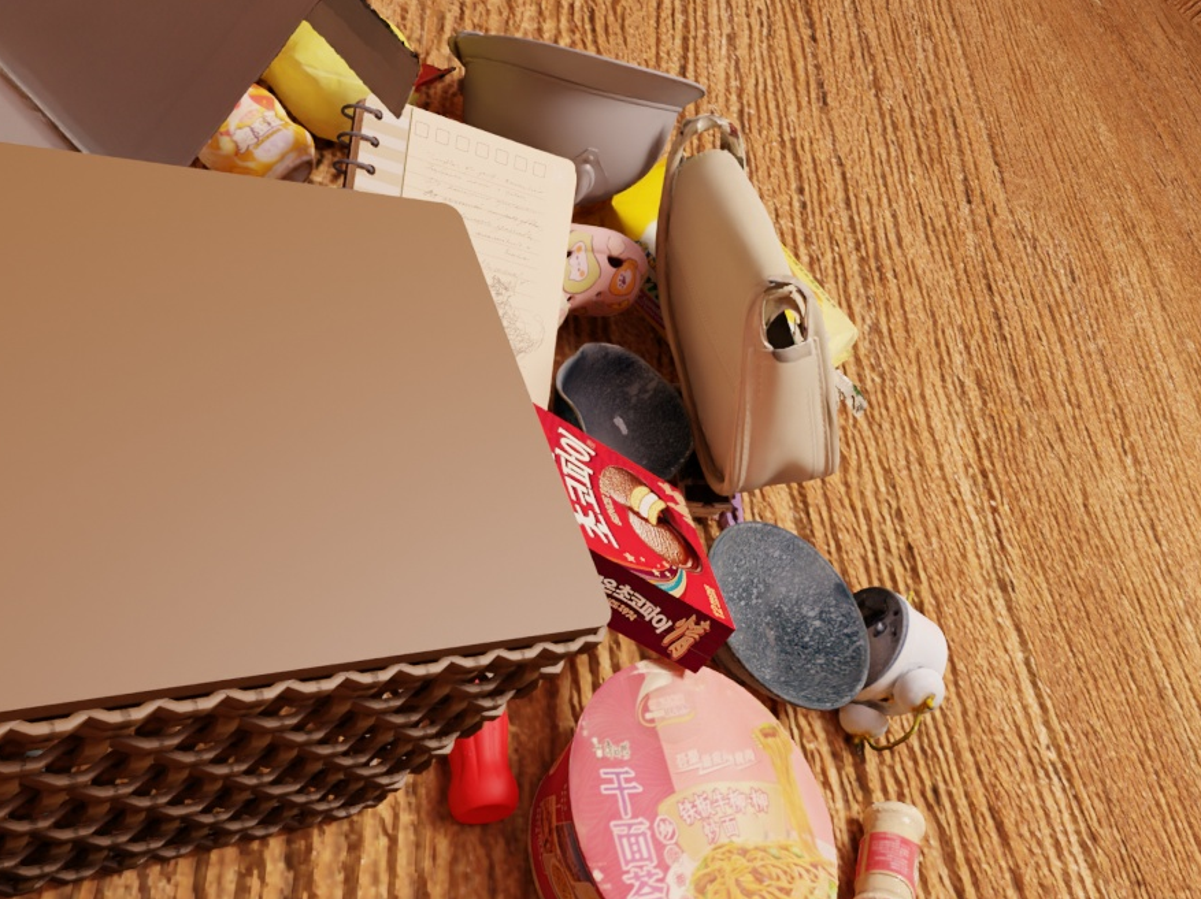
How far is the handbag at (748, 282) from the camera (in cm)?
86.5
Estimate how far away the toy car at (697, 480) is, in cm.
92.0
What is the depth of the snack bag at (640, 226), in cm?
103.1
